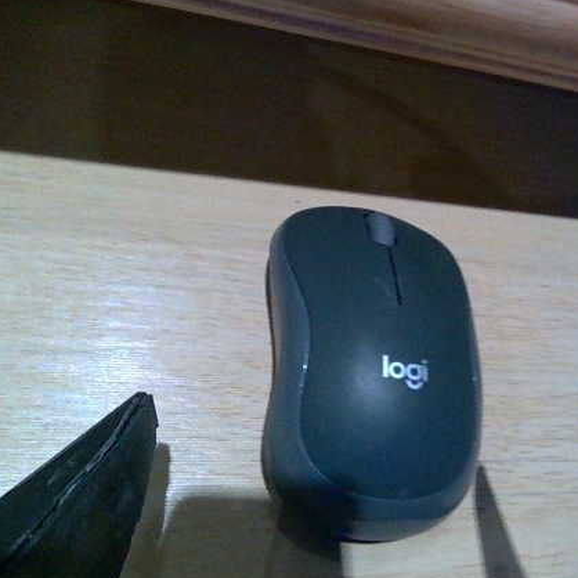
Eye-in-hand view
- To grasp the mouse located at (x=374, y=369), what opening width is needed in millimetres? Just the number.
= 50
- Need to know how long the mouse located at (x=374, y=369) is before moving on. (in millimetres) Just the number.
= 81
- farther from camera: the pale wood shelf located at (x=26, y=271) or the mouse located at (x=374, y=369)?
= pale wood shelf
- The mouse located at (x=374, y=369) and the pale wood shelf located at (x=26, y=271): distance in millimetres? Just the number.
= 94
